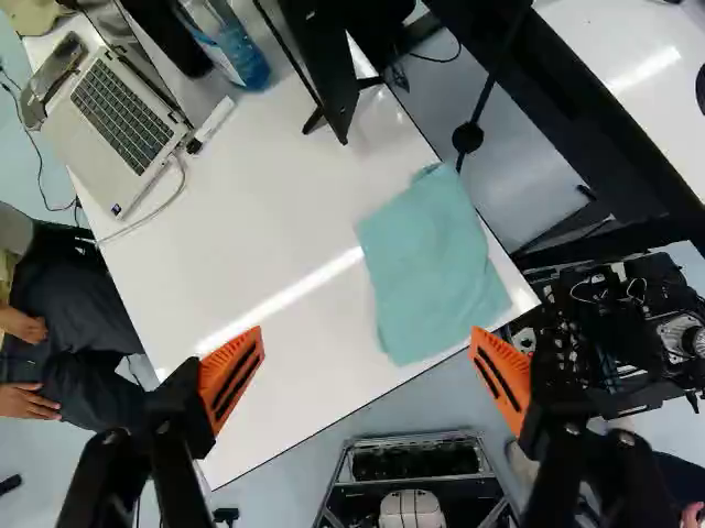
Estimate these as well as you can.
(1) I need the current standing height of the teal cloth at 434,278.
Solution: I'd say 3.3 cm.
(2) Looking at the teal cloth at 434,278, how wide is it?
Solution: I'd estimate 16.8 cm.
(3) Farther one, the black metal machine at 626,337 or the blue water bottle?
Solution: The black metal machine is further away.
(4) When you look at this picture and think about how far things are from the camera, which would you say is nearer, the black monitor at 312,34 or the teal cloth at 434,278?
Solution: the black monitor
